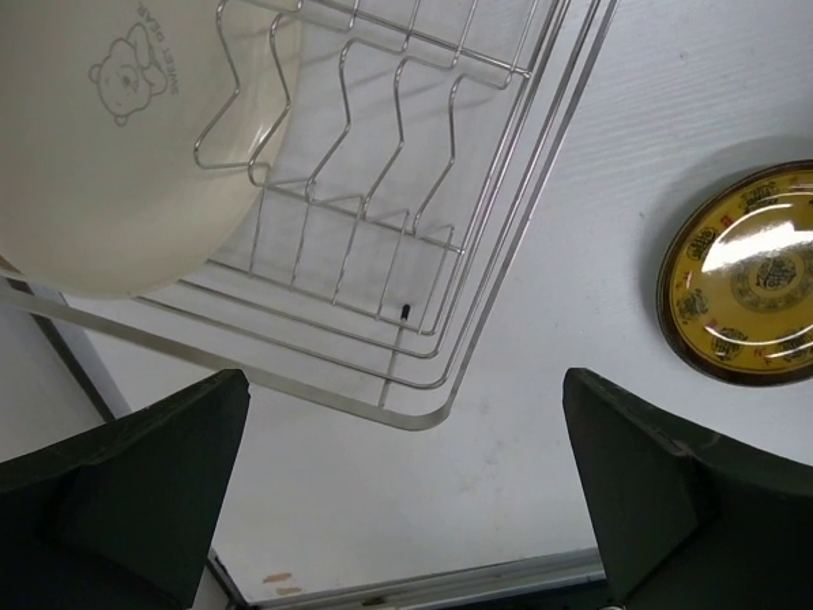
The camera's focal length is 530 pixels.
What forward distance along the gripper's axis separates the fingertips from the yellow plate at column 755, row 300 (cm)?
Around 14.6cm forward.
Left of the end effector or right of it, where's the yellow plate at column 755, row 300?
Should be right.
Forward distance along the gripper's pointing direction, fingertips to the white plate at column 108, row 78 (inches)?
Something like 5.2in.
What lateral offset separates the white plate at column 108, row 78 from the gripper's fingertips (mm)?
Roughly 122mm left.
